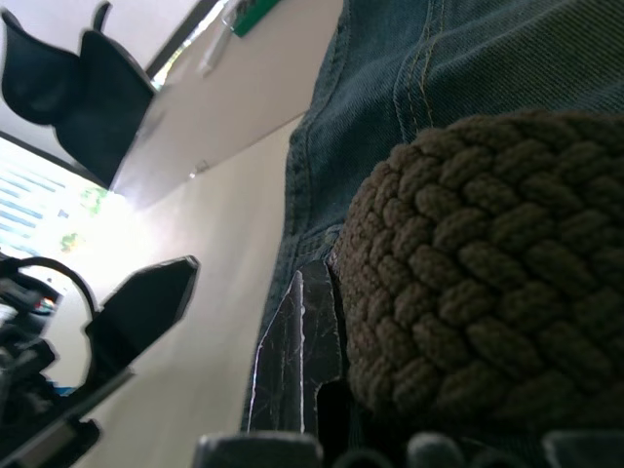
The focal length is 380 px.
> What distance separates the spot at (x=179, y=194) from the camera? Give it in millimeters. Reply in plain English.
The spot at (x=179, y=194) appears at a camera distance of 369 millimeters.
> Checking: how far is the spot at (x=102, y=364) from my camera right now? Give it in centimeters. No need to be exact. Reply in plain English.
The spot at (x=102, y=364) has a depth from the camera of 17 centimeters.
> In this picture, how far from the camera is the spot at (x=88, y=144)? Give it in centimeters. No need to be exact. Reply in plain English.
From the viewpoint of this photo, the spot at (x=88, y=144) is 101 centimeters away.
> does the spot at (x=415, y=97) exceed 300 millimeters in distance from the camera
no
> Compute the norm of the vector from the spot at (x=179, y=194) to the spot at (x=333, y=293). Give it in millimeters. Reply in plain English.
Between the spot at (x=179, y=194) and the spot at (x=333, y=293), the distance is 329 millimeters.
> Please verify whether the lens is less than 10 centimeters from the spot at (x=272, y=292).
no
